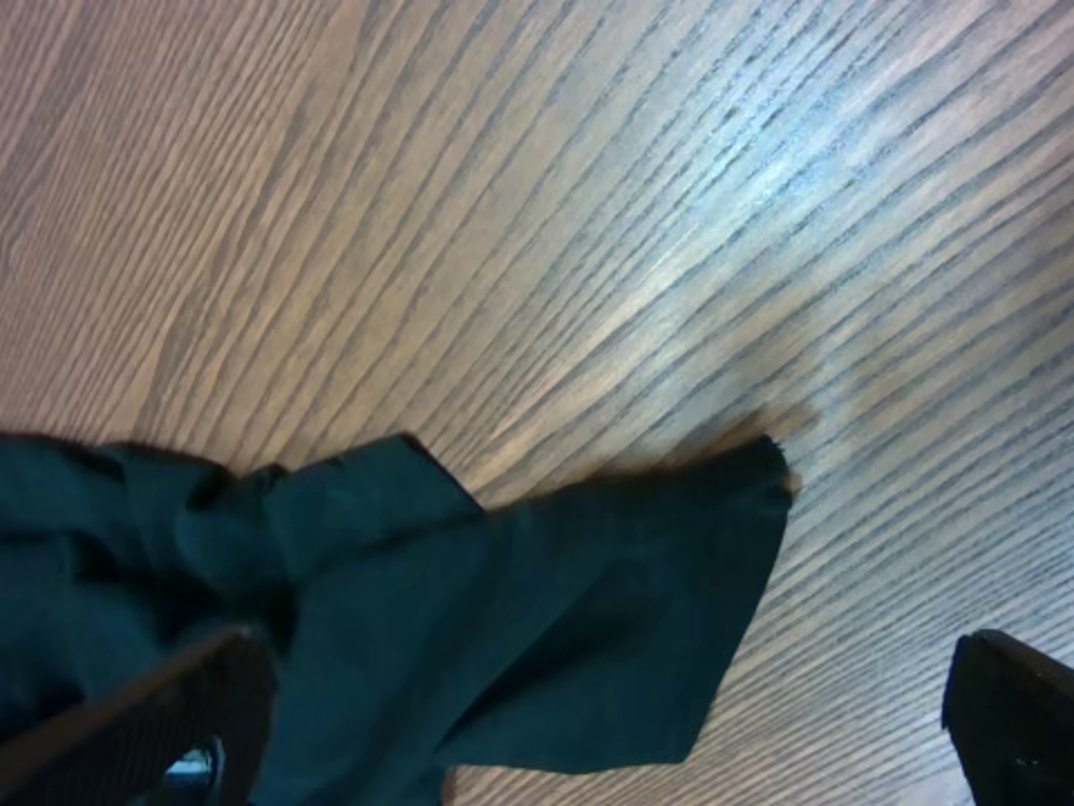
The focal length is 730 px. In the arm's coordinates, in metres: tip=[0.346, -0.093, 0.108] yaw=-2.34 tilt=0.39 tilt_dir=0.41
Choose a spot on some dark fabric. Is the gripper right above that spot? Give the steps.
Dark fabric: pixel (509, 636)
Where the gripper would land: (760, 416)
Gap right in the picture ≈ -0.071 m
Gap up in the picture ≈ -0.077 m
Picture right, in the arm's axes = (cos(yaw), sin(yaw)) = (cos(-2.34), sin(-2.34)) = (-0.696, -0.718)
Picture up, in the arm's axes = (-sin(yaw), cos(yaw)) = (0.718, -0.696)
Move = gap right × picture right + gap up × picture up = -0.071 × (-0.696, -0.718) + (-0.077) × (0.718, -0.696) = (-0.006, 0.105) m
Goal = tip + move = (0.346, -0.093) + (-0.006, 0.105) = (0.340, 0.012) m
Distance to move = √((-0.006)² + 0.105²) = 0.105 m
Lined up (within 0.02 m)? 0.105 ≥ 0.02, so no
